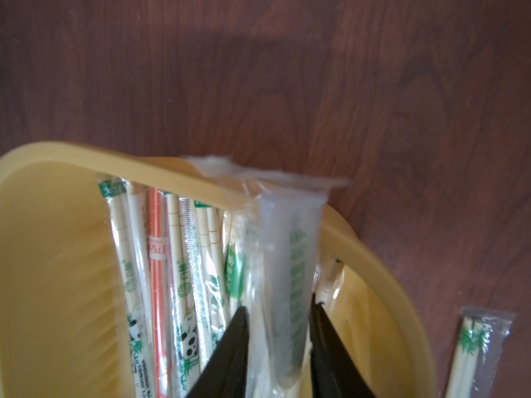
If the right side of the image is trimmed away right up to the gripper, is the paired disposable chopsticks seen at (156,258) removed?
no

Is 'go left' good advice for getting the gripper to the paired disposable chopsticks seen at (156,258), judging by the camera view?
yes

